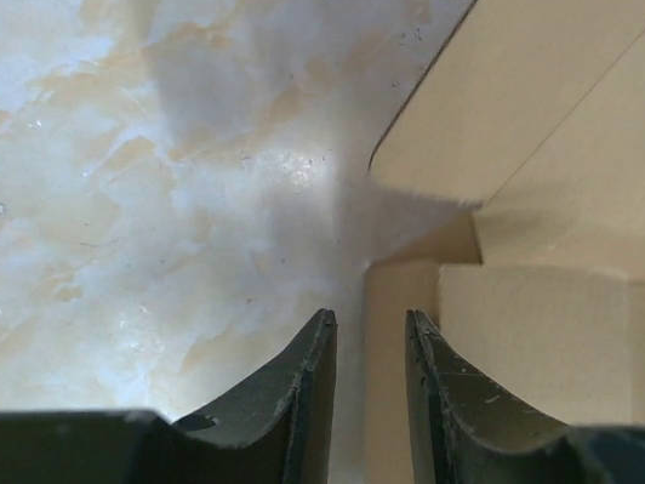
Check whether pixel (97, 309) lies at a greater depth than pixel (553, 74).
yes

I'd like the distance from the camera to pixel (552, 66).
125mm

Is pixel (53, 47) nearer the camera than pixel (601, 44) is?
no

is pixel (359, 92) further away than 110mm from cam
yes

How far back from the lens is pixel (195, 277)?
176mm

Report the point-to-point distance between pixel (553, 74) and pixel (601, 44).
13mm

